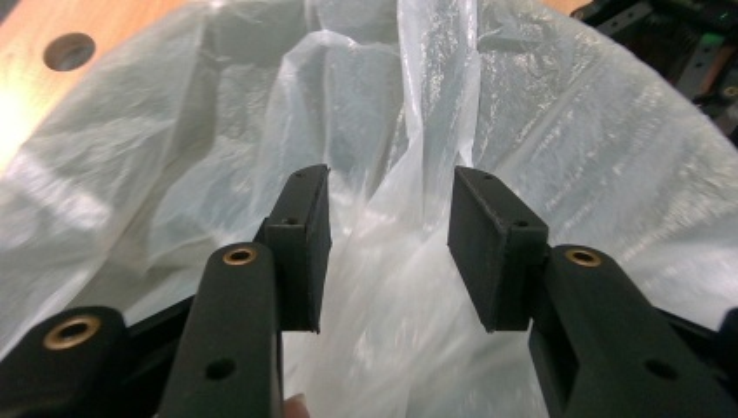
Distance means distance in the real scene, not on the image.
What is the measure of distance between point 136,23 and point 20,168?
364 millimetres

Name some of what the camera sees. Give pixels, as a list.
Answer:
- bag (409, 175)

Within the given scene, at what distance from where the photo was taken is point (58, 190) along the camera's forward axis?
11.1cm

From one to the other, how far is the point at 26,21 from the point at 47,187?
0.423 meters

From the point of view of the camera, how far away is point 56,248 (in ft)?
0.364

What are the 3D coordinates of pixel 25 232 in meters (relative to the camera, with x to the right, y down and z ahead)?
(-0.096, 0.007, 0.105)

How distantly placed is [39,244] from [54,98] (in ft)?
1.110

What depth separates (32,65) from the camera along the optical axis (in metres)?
0.368

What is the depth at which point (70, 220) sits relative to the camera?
0.373 ft

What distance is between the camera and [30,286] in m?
0.104

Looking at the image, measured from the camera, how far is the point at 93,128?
4.78 inches

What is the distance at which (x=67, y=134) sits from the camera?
0.380ft

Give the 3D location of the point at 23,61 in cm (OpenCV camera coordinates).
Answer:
(-33.8, -14.4, 36.9)

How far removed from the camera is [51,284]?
4.31 inches
